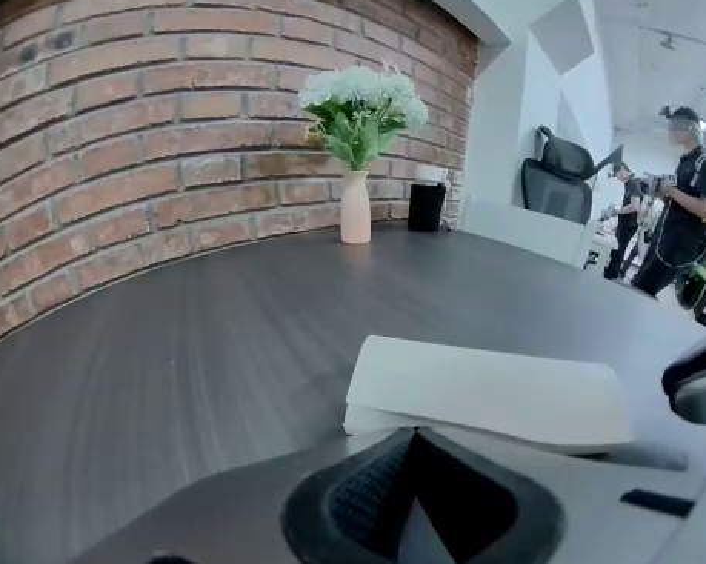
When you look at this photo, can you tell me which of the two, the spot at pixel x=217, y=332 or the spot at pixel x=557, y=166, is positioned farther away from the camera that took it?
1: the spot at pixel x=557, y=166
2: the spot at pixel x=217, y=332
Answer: 1
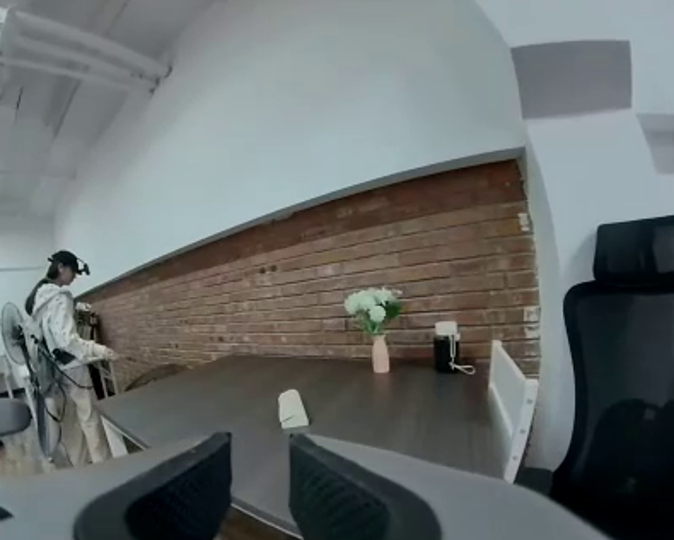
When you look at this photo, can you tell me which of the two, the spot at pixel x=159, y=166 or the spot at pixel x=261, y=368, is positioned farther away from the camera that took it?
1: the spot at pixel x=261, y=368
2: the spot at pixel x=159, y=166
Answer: 2
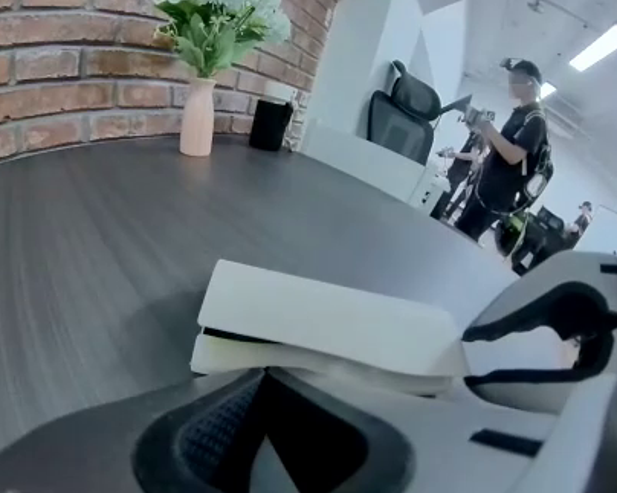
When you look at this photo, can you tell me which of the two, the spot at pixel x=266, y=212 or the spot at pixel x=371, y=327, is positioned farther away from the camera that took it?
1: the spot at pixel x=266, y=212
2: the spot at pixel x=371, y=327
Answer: 1
